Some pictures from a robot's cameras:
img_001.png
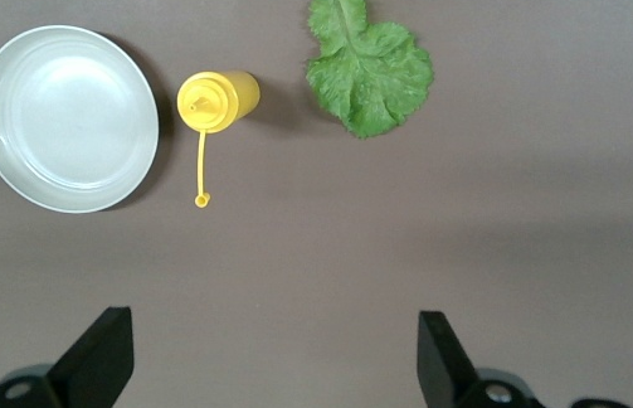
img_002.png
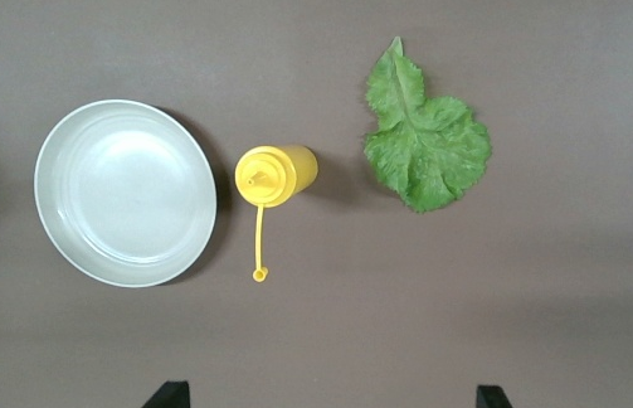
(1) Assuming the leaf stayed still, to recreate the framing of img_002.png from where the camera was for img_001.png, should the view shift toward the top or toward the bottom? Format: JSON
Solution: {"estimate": "toward the top"}
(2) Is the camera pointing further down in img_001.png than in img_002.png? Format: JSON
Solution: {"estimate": "yes"}
